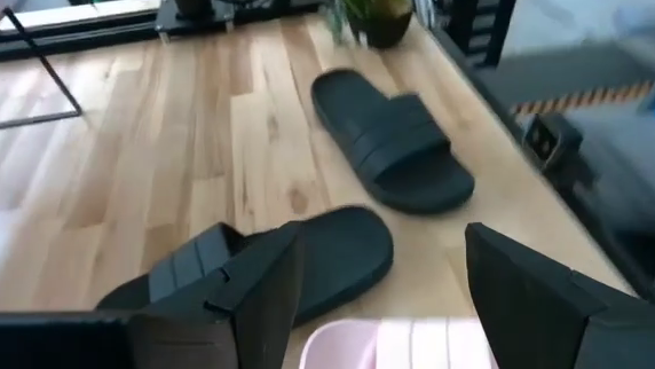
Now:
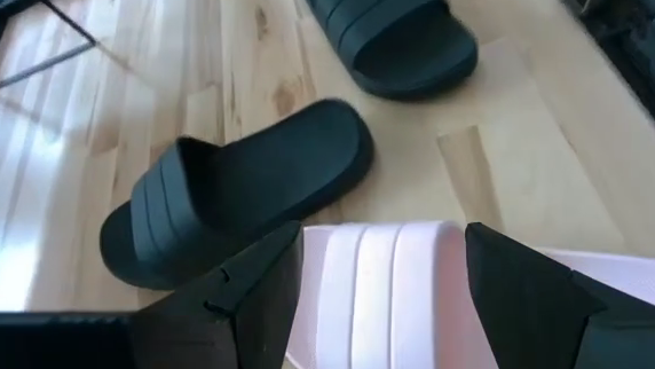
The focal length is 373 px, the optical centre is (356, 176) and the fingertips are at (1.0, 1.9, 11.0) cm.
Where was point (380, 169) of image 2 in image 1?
[395, 271]
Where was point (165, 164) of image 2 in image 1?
[201, 248]
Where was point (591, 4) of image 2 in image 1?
[549, 163]
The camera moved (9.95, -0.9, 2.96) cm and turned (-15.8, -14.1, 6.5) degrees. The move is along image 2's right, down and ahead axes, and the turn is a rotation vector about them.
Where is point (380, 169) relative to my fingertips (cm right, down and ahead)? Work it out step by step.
Match in image 1: (395, 271)
Lens distortion: small
Corrected for the turn = (395, 271) rotated by (15.8, 14.1, -6.5) degrees = (495, 158)
Parallax in x = 495 - 380 = 115 px
Pixels from centre = 495 - 356 = 139 px
Depth = (focal length × move right - pixels from centre × move ahead) / parallax = (373 × 9.95 - 139 × 2.96) / 115 = (3711.35 - 411.44) / 115 = 3299.91 / 115 = 28.7 cm
Right of the camera = (x - centre x) × depth / focal length = (380 - 356) × 28.7 / 373 = 1.8 cm
Down from the camera = (y - centre y) × depth / focal length = (169 - 176) × 28.7 / 373 = -0.5 cm
From the fingertips = (right, down, depth) - fingertips = (1.8, -0.5, 28.7) - (1.0, 1.9, 11.0) = (0.8, -2.4, 17.7) cm
Between the fingers? no
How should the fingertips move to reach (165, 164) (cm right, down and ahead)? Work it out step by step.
Match in image 1: (201, 248)
Lens distortion: small
Corrected for the turn = (201, 248) rotated by (15.8, 14.1, -6.5) degrees = (305, 153)
Parallax in x = 305 - 165 = 140 px
Pixels from centre = 305 - 356 = -51 px
Depth = (focal length × move right - pixels from centre × move ahead) / parallax = (373 × 9.95 - (-51) × 2.96) / 140 = (3711.35 - (-150.96)) / 140 = 3862.31 / 140 = 27.6 cm
Right of the camera ≈ -14.3 cm
Down from the camera ≈ -0.9 cm
From the fingertips = (right, down, depth) - fingertips = (-14.3, -0.9, 27.6) - (1.0, 1.9, 11.0) = (-15.3, -2.8, 16.6) cm
Between the fingers? no
